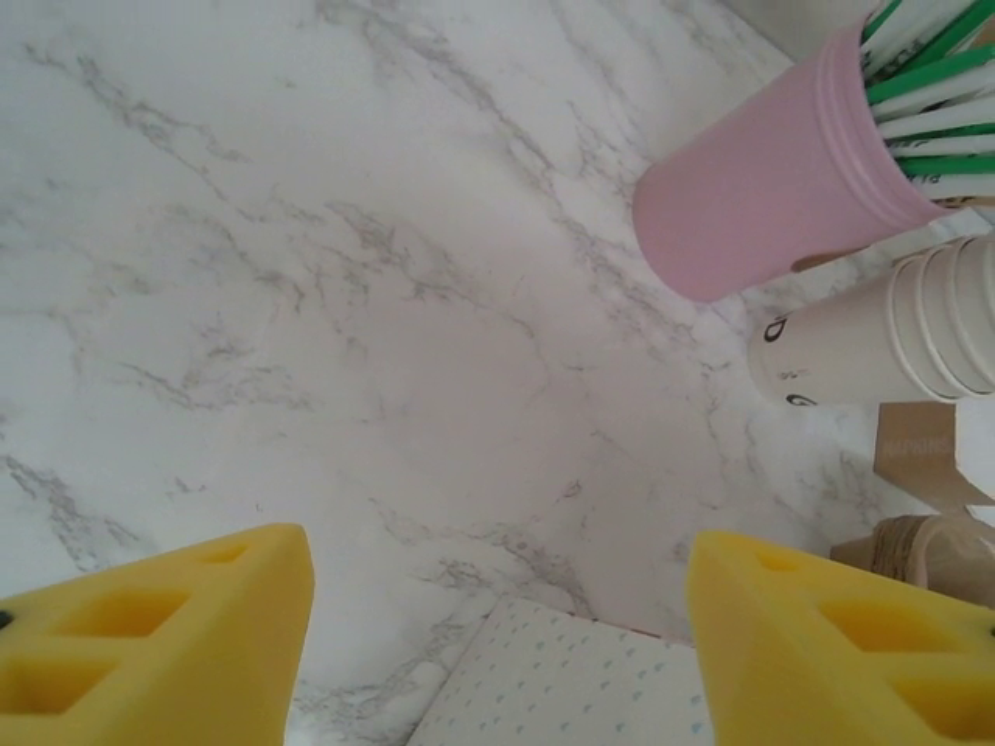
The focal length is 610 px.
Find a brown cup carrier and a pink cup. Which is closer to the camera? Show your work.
Brown cup carrier: at (938, 552), depth ≈ 38.3 cm
Pink cup: at (789, 182), depth ≈ 31.0 cm
Compare the depths: 31.0 < 38.3
Answer: pink cup
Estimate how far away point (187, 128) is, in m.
0.29
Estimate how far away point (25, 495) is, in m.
0.23
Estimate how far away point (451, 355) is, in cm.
32.6
